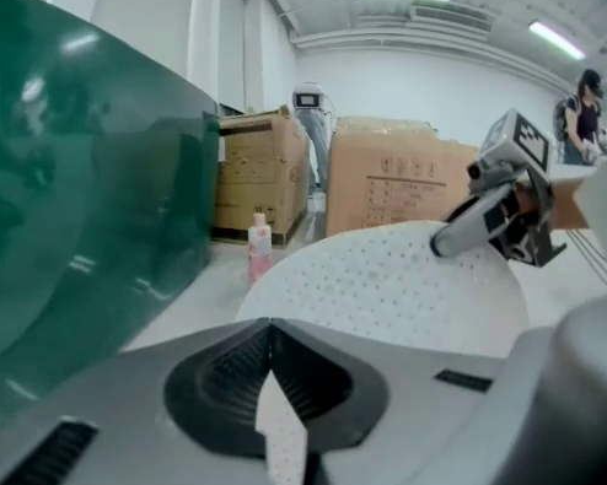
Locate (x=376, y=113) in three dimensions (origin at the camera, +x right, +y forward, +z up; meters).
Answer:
(1.152, 2.362, 1.871)

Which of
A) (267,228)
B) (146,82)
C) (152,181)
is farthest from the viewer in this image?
(267,228)

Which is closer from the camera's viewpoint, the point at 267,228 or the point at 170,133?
the point at 170,133

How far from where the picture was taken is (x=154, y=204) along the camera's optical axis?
276 millimetres

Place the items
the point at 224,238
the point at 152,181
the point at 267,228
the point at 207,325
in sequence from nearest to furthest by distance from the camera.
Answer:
the point at 152,181
the point at 207,325
the point at 267,228
the point at 224,238

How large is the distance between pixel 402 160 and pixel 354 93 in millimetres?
2675

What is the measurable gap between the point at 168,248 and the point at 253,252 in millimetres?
201

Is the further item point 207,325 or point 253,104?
point 253,104

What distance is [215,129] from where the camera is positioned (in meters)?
0.440

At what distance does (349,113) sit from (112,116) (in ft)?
10.040

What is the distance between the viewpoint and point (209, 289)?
0.465 metres

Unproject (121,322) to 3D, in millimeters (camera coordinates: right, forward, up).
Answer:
(-321, 226, -156)

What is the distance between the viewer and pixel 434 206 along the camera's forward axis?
0.572m

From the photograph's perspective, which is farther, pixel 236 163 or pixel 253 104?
pixel 253 104

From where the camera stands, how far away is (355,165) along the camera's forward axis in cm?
58.1

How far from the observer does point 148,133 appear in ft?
0.694

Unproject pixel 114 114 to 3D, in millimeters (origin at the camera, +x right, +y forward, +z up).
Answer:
(-253, 139, 177)

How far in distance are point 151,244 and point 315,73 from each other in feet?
10.996

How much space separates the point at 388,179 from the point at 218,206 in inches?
25.56

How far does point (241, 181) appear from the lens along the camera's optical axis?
0.646 meters

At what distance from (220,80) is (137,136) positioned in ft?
5.339

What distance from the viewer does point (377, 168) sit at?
570 mm

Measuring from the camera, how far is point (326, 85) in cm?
232.5
